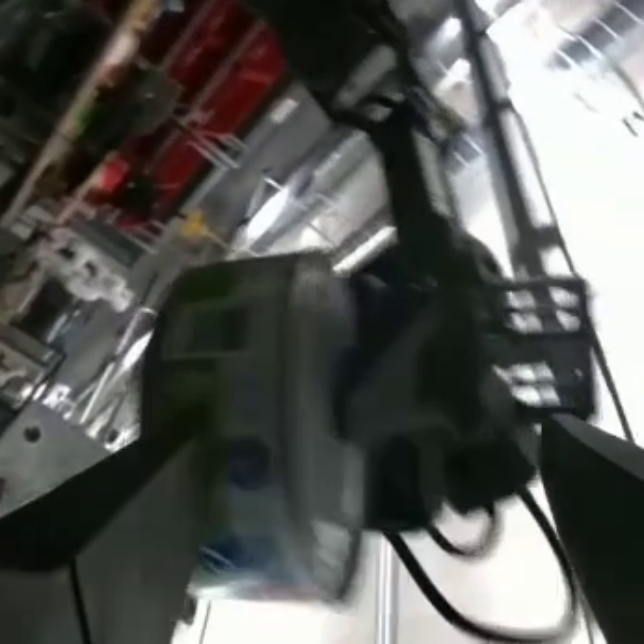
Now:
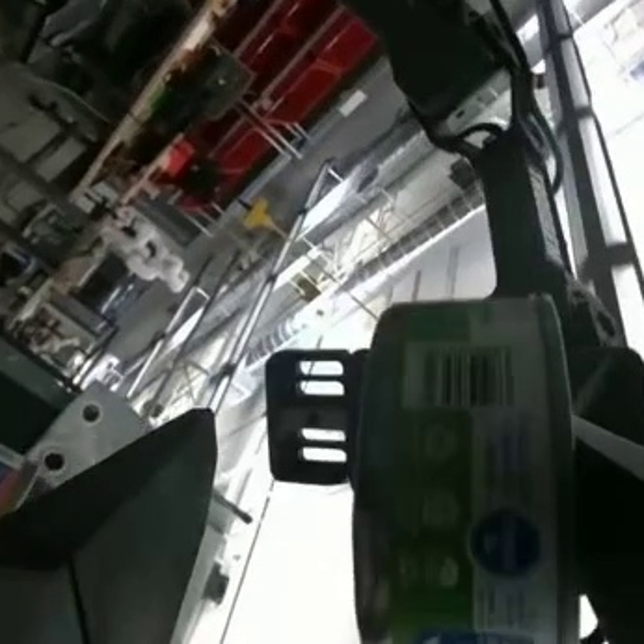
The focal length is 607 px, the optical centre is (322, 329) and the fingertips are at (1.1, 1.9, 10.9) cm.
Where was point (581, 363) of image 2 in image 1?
[408, 298]
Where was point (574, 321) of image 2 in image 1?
[454, 272]
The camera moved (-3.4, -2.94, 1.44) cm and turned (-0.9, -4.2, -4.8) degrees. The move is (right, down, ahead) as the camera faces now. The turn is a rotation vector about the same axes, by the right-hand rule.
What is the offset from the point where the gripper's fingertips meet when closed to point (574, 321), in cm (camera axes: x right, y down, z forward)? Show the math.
Same point in image 1: (454, 272)
Lens distortion: small
Corrected for the turn = (454, 272) rotated by (0.9, 4.2, 4.8) degrees = (506, 275)
Parallax in x = 506 − 574 = -68 px
Pixels from centre = 506 − 322 = 184 px
Depth = (focal length × move right − pixels from centre × move ahead) ÷ parallax = (607 × (-3.4) − 184 × 1.44) ÷ (-68) = (-2063.8 − 264.96) ÷ (-68) = -2328.76 ÷ (-68) = 34.2 cm
Right of the camera = (x − centre x) × depth ÷ focal length = (574 − 322) × 34.2 ÷ 607 = 14.2 cm
Down from the camera = (y − centre y) × depth ÷ focal length = (321 − 329) × 34.2 ÷ 607 = -0.5 cm
From the fingertips = (right, down, depth) − fingertips = (14.2, -0.5, 34.2) − (1.1, 1.9, 10.9) = (13.1, -2.4, 23.3) cm
Would the fingertips close on that exact spot? no
